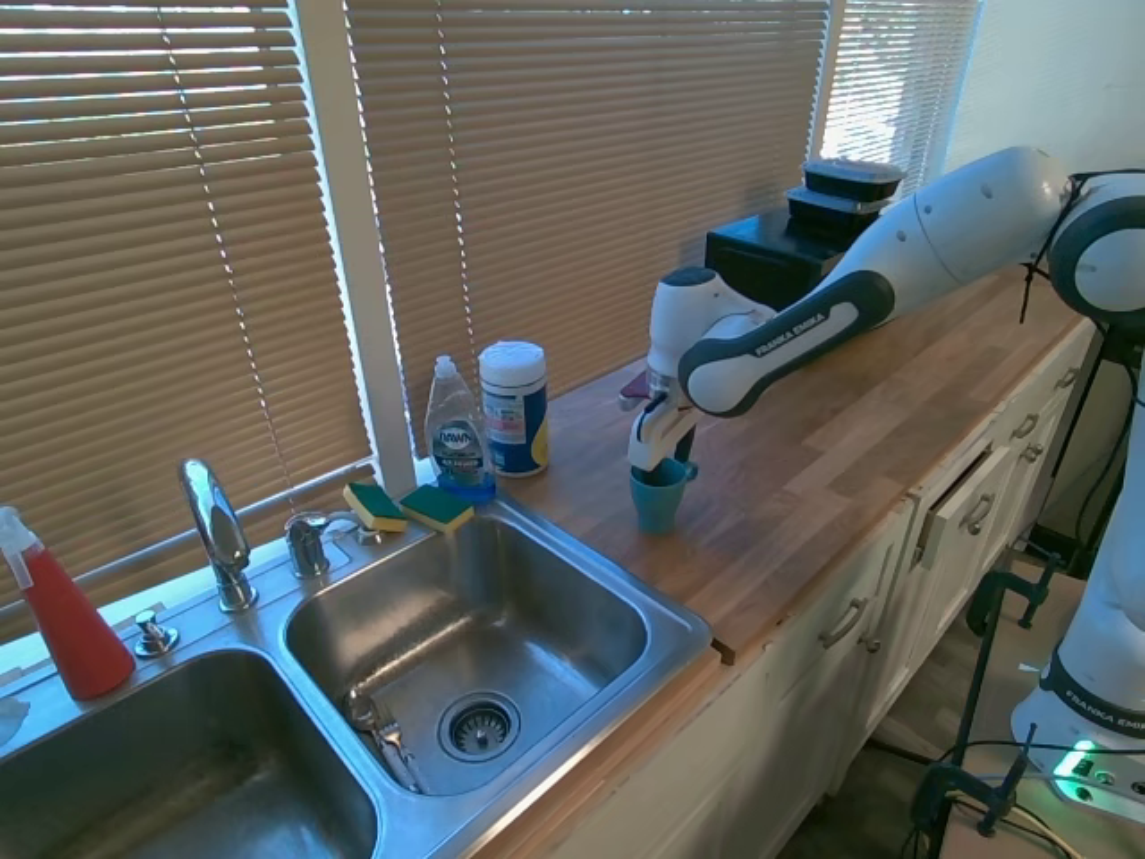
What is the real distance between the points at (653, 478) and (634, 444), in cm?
9.4
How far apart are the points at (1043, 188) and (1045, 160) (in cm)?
3.0
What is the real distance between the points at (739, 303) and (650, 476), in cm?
28.9
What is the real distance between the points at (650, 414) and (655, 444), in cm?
4.5
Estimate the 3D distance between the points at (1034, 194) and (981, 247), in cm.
6.0
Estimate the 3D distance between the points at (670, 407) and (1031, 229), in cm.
45.8
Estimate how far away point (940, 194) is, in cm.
69.4
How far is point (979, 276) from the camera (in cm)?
71.0
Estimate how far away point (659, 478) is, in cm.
104.7
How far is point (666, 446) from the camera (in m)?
1.006
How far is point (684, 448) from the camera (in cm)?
111.2
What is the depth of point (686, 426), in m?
1.044
